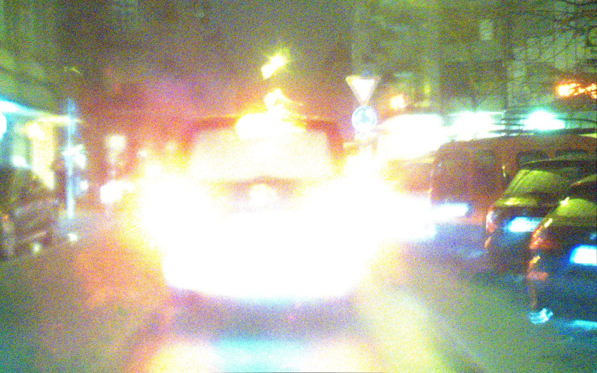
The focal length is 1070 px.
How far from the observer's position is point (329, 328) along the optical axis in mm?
9798

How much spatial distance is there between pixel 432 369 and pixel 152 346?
7.94ft

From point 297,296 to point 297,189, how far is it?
98 cm

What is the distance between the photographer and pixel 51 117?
3400 centimetres

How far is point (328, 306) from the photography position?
9.84 metres

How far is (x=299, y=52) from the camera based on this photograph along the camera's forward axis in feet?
87.4

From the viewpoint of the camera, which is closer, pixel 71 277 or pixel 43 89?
pixel 71 277

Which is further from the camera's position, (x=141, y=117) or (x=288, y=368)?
(x=141, y=117)

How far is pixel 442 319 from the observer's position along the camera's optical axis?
10.5 m

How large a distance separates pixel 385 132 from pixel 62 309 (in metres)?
16.3

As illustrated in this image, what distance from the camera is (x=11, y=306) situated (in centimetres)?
1141

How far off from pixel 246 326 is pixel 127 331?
1077 millimetres

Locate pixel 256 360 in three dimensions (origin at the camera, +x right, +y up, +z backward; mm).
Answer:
(-313, -1371, -8262)

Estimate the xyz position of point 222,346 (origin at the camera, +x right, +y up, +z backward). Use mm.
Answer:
(-645, -1420, -9295)

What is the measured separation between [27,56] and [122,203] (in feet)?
20.4

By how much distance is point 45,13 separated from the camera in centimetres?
3646

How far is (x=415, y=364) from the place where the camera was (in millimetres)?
8149

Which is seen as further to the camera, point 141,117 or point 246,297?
point 141,117

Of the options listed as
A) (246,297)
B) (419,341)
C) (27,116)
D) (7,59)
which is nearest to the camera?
(419,341)

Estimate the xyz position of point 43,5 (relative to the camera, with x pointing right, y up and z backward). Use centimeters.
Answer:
(-868, 604, -3661)

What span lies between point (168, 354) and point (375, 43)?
18.9 m

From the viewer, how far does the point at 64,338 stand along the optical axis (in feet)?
30.3

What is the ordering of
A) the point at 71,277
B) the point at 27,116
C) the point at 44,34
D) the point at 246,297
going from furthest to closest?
the point at 44,34 > the point at 27,116 > the point at 71,277 > the point at 246,297
